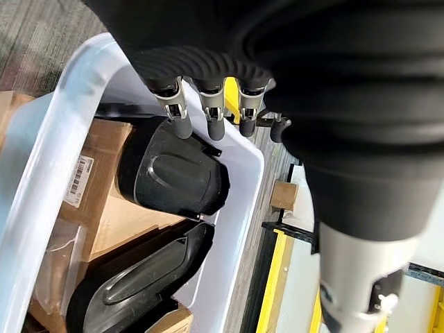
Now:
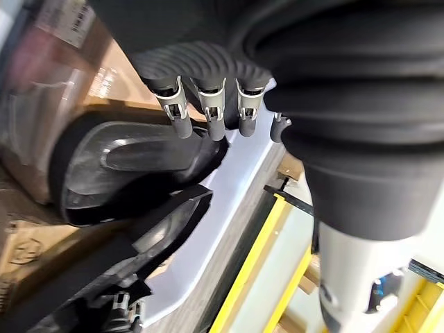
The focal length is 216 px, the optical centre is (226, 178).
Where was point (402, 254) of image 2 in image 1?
on the gripper
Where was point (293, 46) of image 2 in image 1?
on the gripper
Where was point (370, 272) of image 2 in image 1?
on the gripper
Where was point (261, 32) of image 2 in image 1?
on the gripper
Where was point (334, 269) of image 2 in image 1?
on the gripper
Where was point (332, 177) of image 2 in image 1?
on the gripper
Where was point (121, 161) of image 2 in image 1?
[126, 291]
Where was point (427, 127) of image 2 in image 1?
on the gripper
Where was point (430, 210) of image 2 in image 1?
on the gripper
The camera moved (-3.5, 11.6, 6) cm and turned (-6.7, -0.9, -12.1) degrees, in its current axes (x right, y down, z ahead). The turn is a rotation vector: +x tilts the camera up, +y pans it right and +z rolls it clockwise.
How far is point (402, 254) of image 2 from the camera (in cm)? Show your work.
In image 1: it moves with the camera, so can't triangulate
Depth ≈ 5.7 cm
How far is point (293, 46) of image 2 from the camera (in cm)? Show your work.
In image 1: it moves with the camera, so can't triangulate
Depth ≈ 5.0 cm
